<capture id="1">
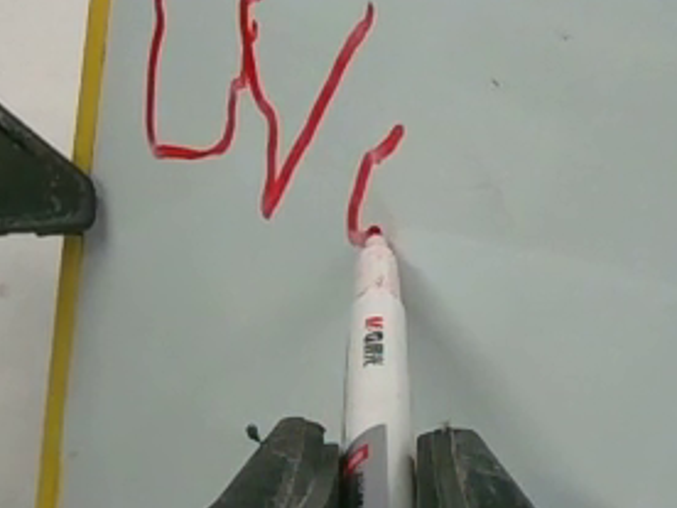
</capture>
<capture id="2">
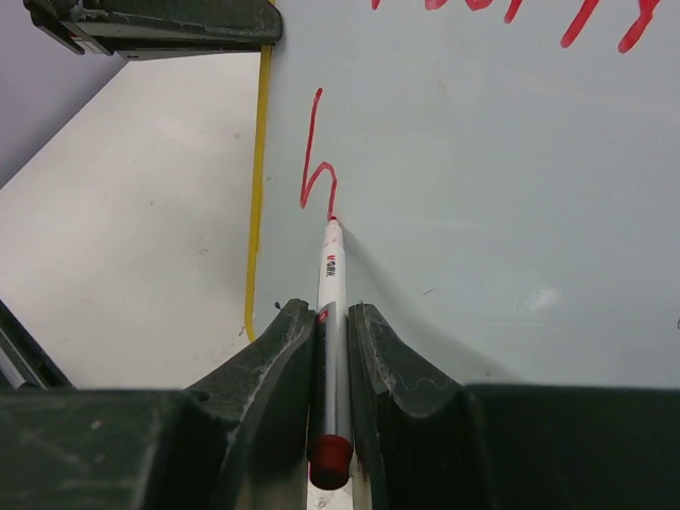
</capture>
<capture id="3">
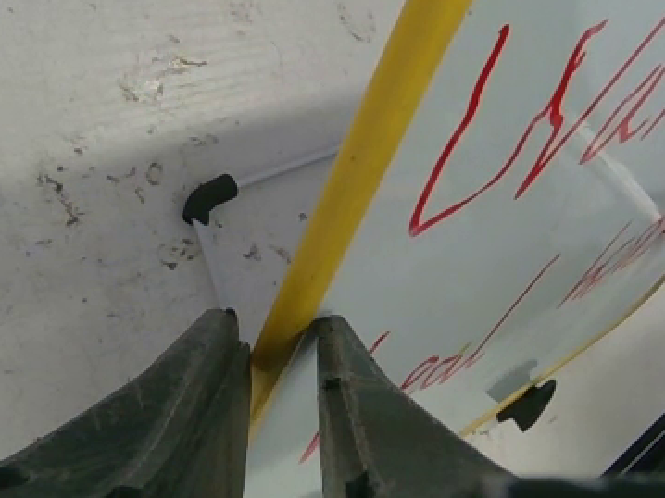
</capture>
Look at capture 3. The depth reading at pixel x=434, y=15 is ten centimetres.
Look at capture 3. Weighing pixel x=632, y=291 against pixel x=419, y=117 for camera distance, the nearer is pixel x=419, y=117.
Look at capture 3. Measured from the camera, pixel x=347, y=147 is twelve centimetres away.
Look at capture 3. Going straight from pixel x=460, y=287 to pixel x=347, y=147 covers eight centimetres.
